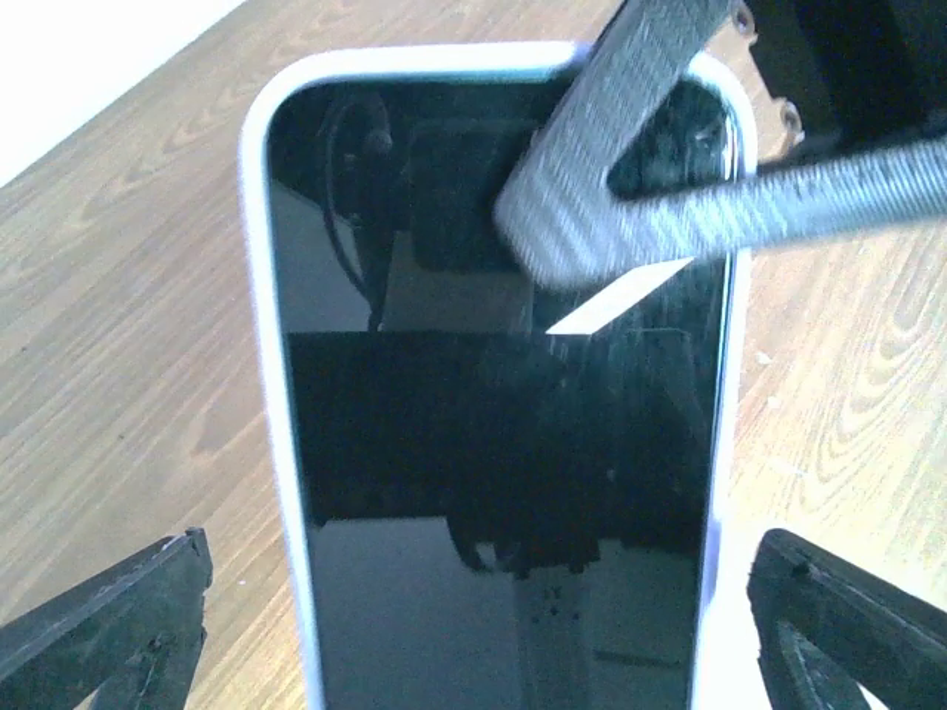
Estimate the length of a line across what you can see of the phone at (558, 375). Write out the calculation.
Physical size ~ 7.4 cm
Opposite edges: (264, 380), (737, 373)
Apparent size = sqrt((737 - 264)**2 + (380 - 373)**2) = 473 px
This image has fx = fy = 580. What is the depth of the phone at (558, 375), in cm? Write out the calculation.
Depth = focal length * physical size / apparent size = 580 * 7.4 / 473 = 9.1 cm
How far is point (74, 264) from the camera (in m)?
0.348
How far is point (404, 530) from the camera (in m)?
0.096
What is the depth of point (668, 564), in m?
0.098
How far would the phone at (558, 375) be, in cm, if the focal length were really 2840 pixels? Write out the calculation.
Depth = focal length * physical size / apparent size = 2840 * 7.4 / 473 = 44.4 cm
